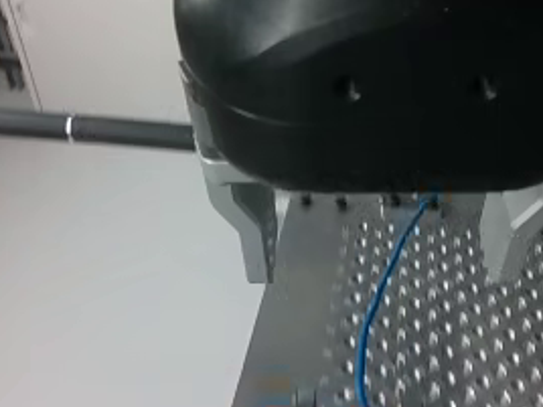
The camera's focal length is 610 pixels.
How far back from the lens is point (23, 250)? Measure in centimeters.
158.7 cm
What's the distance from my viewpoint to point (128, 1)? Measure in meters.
1.750 m
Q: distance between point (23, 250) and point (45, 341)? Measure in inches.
13.4 in
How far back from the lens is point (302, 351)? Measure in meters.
0.374 m
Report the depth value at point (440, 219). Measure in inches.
18.7 in
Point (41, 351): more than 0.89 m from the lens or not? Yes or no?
Yes
